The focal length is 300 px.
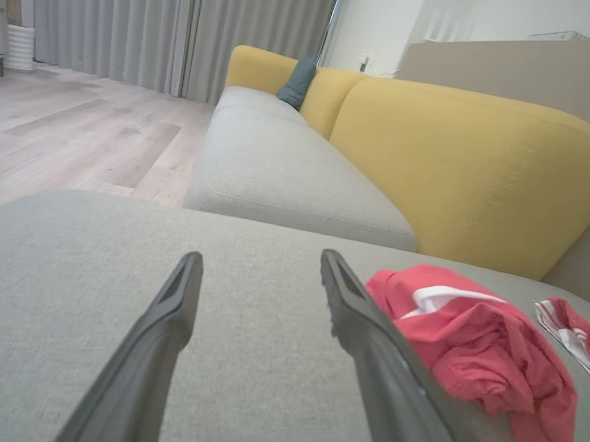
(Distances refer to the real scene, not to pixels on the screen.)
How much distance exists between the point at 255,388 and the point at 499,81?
131.2 cm

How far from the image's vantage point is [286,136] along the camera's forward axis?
1130 millimetres

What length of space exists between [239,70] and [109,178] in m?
1.858

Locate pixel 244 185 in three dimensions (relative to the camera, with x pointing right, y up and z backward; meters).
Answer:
(-0.110, 0.077, -0.654)

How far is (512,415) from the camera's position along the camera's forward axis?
0.260m

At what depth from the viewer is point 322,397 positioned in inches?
9.10

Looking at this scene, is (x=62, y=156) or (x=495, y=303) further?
(x=62, y=156)

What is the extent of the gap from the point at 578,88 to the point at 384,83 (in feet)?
2.064

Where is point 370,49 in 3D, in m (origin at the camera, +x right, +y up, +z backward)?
(0.523, 1.197, -2.193)

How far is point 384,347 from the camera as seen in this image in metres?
0.069

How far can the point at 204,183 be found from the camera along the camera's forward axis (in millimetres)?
652

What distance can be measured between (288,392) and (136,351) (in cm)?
19.7

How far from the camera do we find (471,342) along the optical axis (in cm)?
24.3

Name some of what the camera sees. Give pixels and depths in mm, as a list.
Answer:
- garment (480, 344): 238 mm

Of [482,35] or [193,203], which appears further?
[482,35]

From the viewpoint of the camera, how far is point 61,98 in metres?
1.981

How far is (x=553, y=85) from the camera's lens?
36.68 inches

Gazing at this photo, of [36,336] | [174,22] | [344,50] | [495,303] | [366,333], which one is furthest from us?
[174,22]
